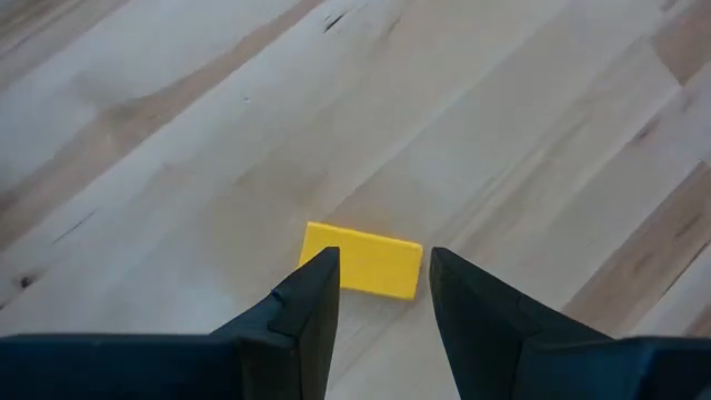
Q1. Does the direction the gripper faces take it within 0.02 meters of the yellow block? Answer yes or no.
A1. no

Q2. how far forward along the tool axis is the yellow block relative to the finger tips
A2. Approx. 0.066 meters.

